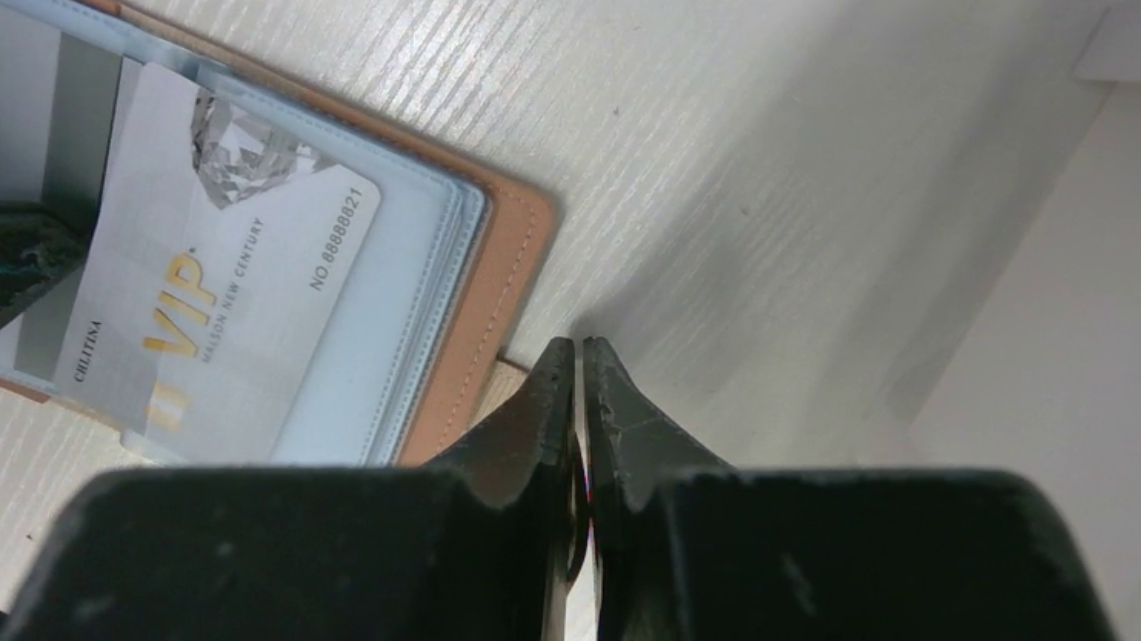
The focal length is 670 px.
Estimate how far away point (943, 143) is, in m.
0.133
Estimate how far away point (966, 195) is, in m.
0.136
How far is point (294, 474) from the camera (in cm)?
3.4
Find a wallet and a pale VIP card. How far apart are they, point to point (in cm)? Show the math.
Wallet: at (449, 255), depth ≈ 14.7 cm
Pale VIP card: at (236, 217), depth ≈ 14.4 cm
Difference in the image plane ≈ 4.7 cm
Depth difference = 14.7 − 14.4 = 0.3 cm
Total distance = √(difference in the image plane² + depth difference²) = √(4.7² + 0.3²) = 4.7 cm
